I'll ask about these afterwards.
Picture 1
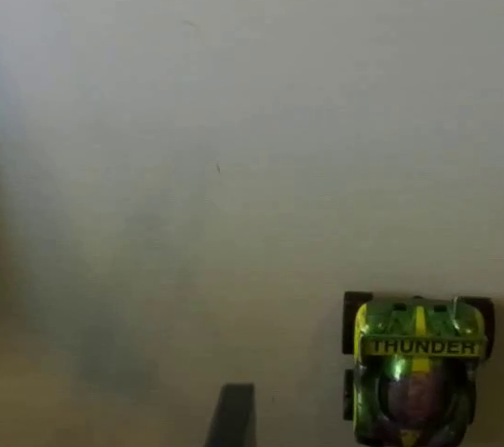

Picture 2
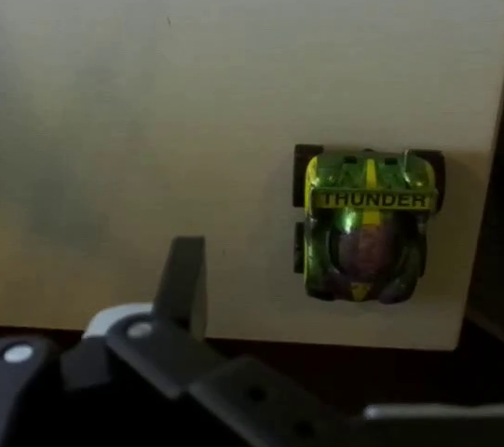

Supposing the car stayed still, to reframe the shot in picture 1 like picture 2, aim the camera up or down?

Down

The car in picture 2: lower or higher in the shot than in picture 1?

Higher

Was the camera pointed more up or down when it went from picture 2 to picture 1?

Up

